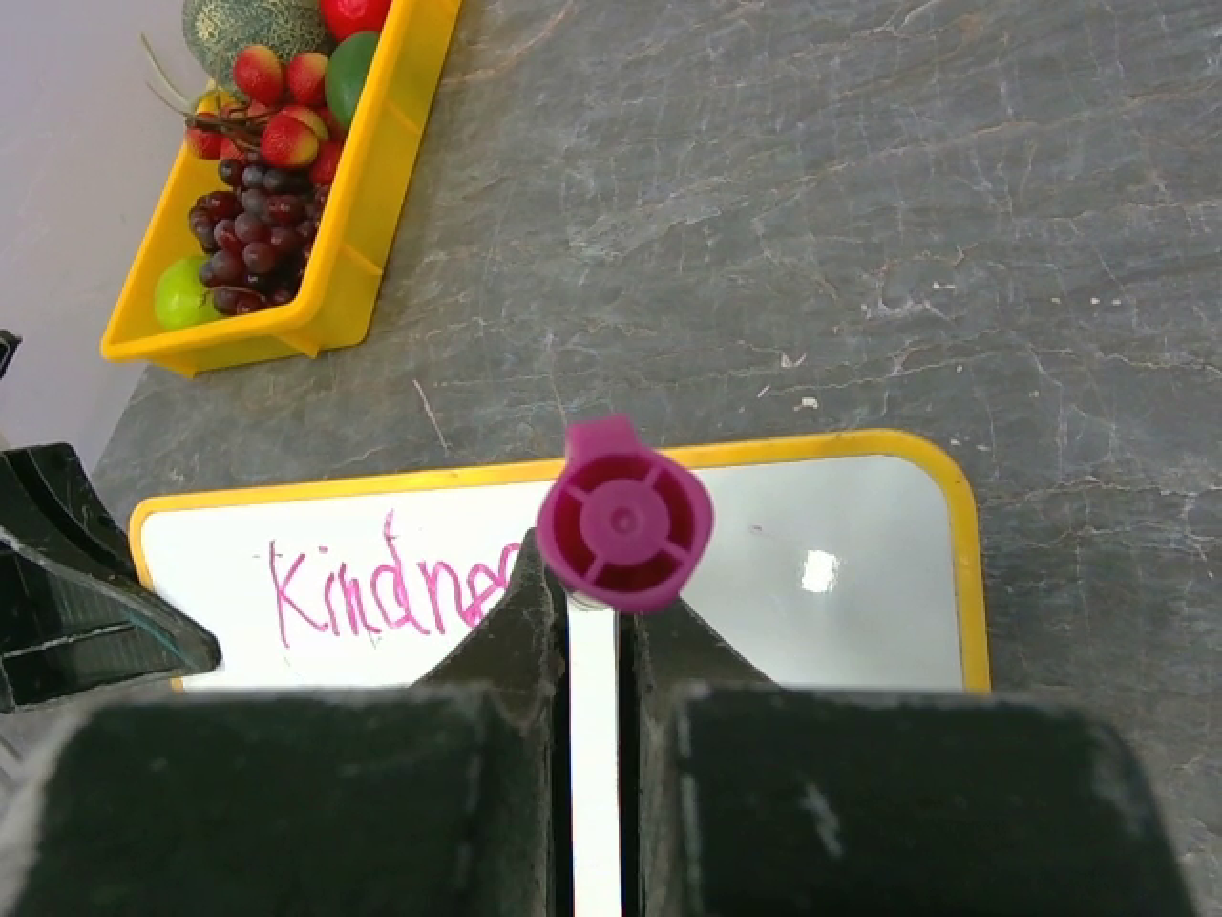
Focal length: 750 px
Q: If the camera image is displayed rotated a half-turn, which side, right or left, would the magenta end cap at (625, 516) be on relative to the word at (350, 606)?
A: Left.
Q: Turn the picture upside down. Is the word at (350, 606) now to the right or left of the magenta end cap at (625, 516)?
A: Right.
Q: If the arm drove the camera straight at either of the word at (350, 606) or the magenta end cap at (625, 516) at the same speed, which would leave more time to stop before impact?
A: The word.
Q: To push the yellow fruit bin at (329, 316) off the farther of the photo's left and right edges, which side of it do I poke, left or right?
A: Left.
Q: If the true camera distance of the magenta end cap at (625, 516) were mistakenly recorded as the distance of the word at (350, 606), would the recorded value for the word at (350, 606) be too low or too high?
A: Too low.
